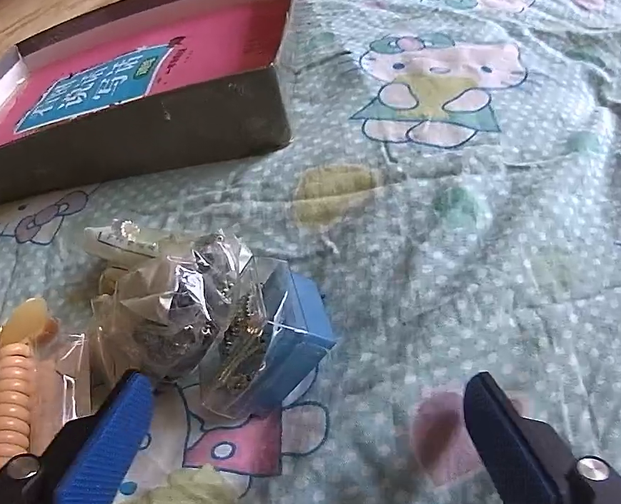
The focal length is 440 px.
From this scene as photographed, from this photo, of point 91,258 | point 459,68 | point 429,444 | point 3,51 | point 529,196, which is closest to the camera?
point 429,444

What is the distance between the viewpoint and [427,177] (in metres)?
0.169

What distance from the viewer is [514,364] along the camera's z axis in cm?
12.1

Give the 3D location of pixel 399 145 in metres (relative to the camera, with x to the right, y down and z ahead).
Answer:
(0.038, -0.046, 0.182)

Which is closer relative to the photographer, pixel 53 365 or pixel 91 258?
pixel 53 365

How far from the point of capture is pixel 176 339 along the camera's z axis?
0.379 feet

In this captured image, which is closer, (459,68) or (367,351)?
(367,351)

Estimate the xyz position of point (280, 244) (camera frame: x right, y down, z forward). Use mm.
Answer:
(-11, -3, 168)

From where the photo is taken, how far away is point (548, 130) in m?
0.179

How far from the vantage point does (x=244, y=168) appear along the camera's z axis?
0.195 m

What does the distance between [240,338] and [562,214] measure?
0.126m

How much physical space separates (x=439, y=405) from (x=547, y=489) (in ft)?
0.185

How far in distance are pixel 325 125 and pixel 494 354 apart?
12.9 cm

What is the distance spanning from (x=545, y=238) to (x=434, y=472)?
0.092 metres

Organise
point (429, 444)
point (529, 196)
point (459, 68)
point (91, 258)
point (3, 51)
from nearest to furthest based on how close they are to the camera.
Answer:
point (429, 444) → point (529, 196) → point (91, 258) → point (459, 68) → point (3, 51)

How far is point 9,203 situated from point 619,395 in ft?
1.001

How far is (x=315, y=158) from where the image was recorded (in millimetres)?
186

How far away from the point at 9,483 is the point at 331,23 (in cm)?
30.2

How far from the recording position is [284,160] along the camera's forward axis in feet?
0.621

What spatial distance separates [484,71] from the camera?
20.8cm

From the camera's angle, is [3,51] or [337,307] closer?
[337,307]

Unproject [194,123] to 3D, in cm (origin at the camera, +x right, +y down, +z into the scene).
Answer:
(-5.1, -5.7, 18.5)

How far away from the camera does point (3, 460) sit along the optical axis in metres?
0.113
